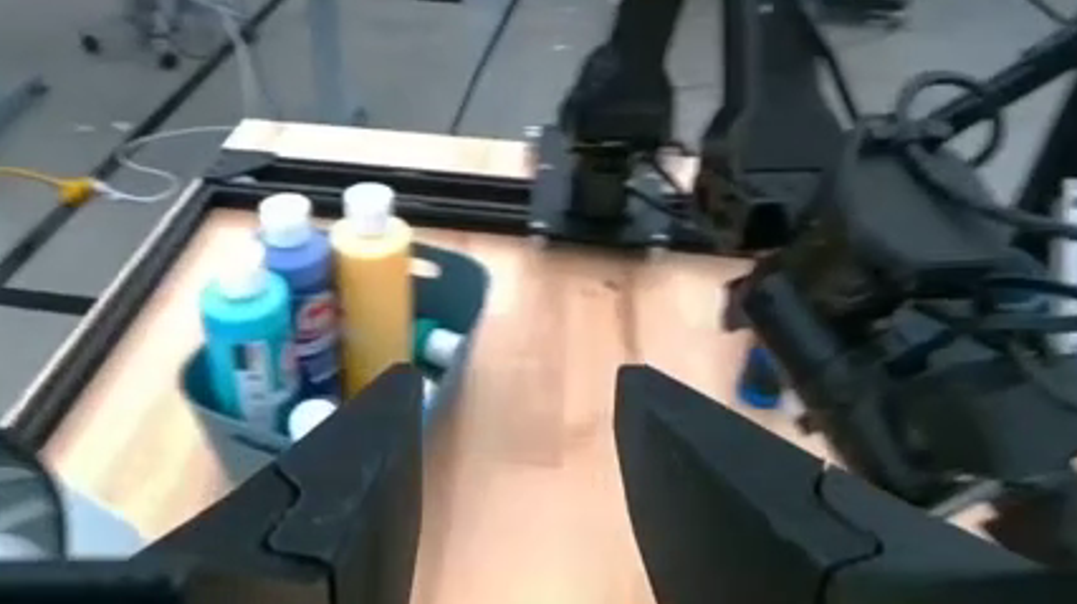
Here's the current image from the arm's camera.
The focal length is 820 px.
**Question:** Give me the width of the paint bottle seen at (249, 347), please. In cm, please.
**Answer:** about 4.6 centimetres

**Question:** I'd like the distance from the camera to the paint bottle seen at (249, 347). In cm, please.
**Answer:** about 45.2 centimetres

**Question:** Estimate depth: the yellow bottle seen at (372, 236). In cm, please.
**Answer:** about 49.9 centimetres

